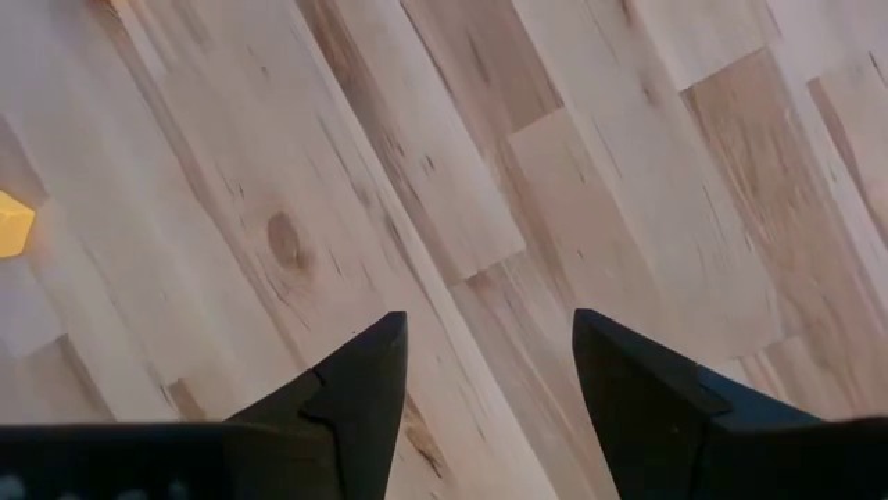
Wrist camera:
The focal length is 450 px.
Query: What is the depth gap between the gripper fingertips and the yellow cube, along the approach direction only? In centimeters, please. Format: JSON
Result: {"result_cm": 14.5}
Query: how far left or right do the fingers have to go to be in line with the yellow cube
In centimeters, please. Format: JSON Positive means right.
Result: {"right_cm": -25.4}
